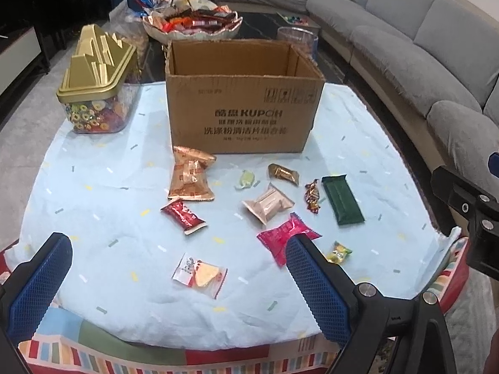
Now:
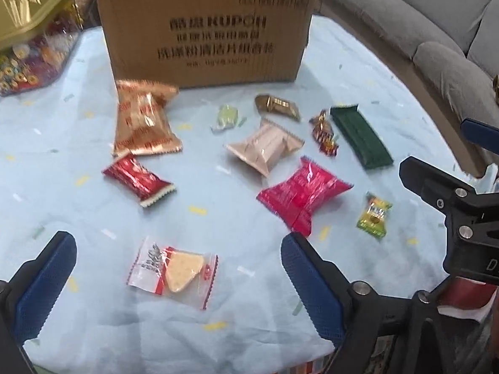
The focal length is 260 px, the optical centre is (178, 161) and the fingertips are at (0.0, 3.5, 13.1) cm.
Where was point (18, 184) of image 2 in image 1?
[96, 207]
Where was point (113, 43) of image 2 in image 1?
[174, 120]
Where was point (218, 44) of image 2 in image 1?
[246, 127]
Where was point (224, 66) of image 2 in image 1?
[250, 141]
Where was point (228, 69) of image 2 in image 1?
[252, 143]
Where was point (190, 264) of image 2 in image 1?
[210, 271]
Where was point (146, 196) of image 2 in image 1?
[189, 228]
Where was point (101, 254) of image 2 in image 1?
[155, 260]
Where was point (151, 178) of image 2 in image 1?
[193, 217]
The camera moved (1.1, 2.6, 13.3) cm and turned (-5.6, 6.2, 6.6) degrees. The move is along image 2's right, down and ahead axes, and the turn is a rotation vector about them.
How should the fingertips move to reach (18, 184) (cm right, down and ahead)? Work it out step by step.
Match in image 1: (96, 207)
Lens distortion: too large to triangulate
Estimated depth ≈ 23.8 cm
Right of the camera ≈ -17.0 cm
Down from the camera ≈ 2.5 cm
Offset = (right, down, depth) − fingertips = (-17.0, 2.5, 23.8) − (0.0, 3.5, 13.1) = (-17.0, -1.0, 10.7) cm
Between the fingers? no
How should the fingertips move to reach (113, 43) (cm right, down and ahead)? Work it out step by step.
Match in image 1: (174, 120)
Lens distortion: too large to triangulate
Estimated depth ≈ 24.2 cm
Right of the camera ≈ -6.8 cm
Down from the camera ≈ -12.1 cm
Offset = (right, down, depth) − fingertips = (-6.8, -12.1, 24.2) − (0.0, 3.5, 13.1) = (-6.8, -15.6, 11.1) cm
Between the fingers? no
